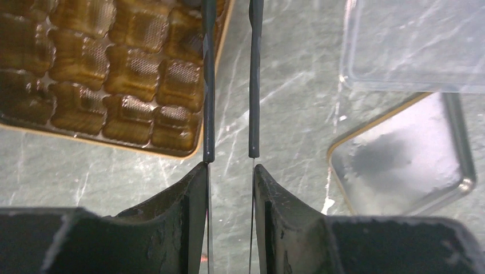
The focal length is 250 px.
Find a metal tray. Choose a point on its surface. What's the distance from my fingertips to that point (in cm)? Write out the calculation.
Where the fingertips would meet: pixel (231, 167), depth ≈ 14.9 cm
Metal tray: pixel (401, 162), depth ≈ 34.3 cm
Forward = object depth - fingertip depth = 34.3 - 14.9 = 19.4 cm
Right of the fingertips ≈ 23.0 cm
Down from the fingertips ≈ 1.6 cm
Total distance = √(forward² + right² + down²) = √(19.4² + 23.0² + 1.6²) = 30.1 cm
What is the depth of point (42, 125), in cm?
21.4
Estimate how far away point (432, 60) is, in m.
0.30
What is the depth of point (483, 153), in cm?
35.8
